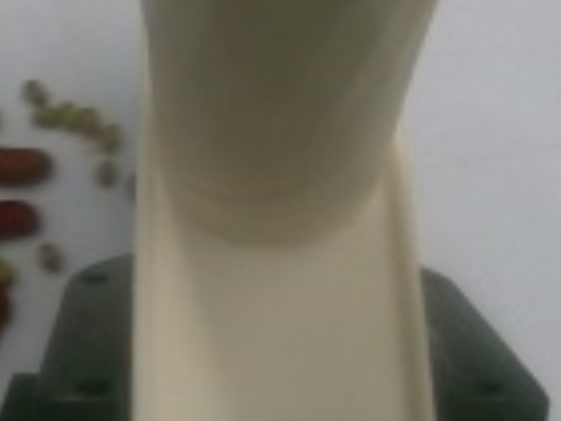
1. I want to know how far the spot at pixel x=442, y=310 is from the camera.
It's 9.6 cm away.
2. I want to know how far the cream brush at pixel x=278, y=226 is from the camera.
It's 9.0 cm away.
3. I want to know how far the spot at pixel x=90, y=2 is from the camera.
It's 18.9 cm away.
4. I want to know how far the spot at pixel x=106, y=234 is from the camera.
It's 16.0 cm away.
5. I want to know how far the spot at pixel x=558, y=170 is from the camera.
It's 22.7 cm away.
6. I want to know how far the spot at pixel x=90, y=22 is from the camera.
It's 18.6 cm away.
